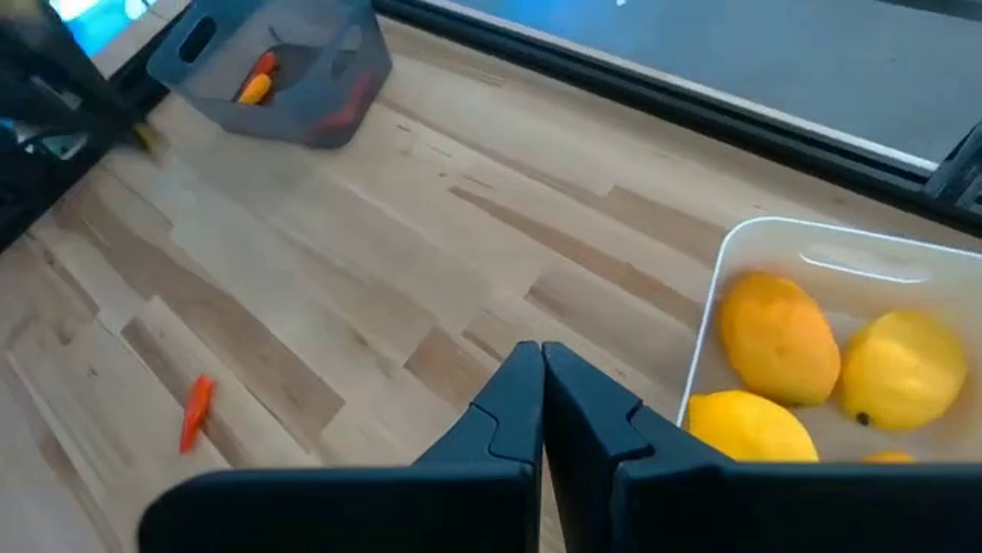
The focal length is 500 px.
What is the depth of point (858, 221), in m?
0.326
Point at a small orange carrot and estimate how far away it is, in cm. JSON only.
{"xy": [195, 409], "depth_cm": 38.2}
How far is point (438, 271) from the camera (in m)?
0.389
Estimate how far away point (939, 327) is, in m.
0.248
